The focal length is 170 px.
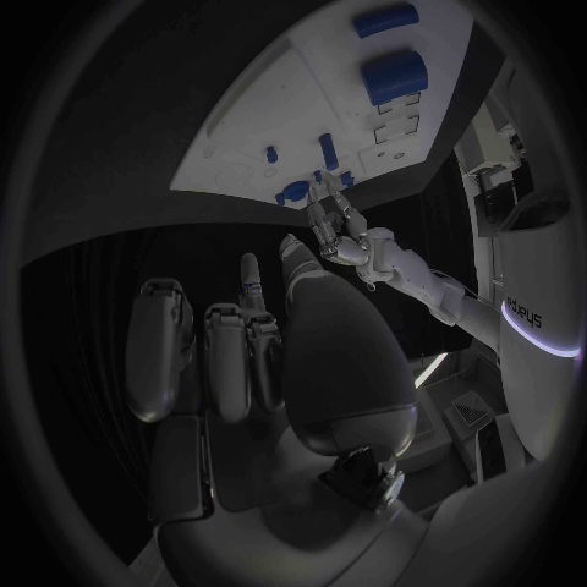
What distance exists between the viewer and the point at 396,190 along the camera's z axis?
0.487 metres

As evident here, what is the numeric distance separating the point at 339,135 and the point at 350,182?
0.146m

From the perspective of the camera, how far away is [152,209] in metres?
0.213

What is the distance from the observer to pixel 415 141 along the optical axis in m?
0.194

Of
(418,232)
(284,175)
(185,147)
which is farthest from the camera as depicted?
(418,232)

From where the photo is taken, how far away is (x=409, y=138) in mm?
189

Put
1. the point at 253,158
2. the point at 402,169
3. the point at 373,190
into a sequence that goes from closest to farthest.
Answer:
the point at 253,158 < the point at 402,169 < the point at 373,190

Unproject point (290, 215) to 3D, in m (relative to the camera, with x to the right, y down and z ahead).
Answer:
(0.002, -0.214, 0.547)

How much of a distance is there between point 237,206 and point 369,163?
0.299 m

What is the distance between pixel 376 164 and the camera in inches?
10.99

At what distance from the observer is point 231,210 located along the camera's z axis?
0.363 metres

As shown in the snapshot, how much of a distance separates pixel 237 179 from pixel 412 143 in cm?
32.1

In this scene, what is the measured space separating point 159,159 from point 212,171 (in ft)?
0.253

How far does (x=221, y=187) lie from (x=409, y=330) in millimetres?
1447

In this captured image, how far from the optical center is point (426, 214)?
100.8cm

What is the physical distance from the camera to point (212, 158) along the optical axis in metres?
0.171

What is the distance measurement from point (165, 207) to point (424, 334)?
65.96 inches

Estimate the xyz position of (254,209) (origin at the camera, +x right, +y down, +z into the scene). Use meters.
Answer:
(-0.092, -0.176, 0.406)

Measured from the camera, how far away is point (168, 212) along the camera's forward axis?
247 millimetres

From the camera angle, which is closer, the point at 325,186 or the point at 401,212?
the point at 325,186

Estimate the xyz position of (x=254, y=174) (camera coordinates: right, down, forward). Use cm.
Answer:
(-5.8, -15.8, 24.2)

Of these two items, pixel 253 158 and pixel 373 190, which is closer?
pixel 253 158
